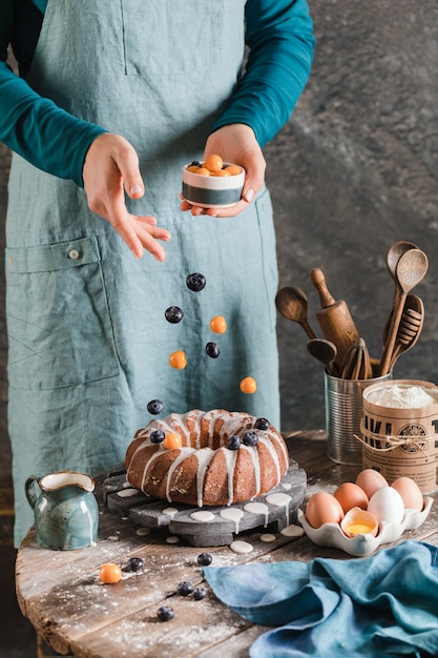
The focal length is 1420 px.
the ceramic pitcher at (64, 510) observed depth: 177.5 cm.
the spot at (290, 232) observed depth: 270.0 cm.
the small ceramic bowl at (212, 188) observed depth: 192.5 cm.
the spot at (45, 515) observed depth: 178.3 cm.
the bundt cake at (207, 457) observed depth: 182.7 cm.
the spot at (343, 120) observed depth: 264.3 cm.
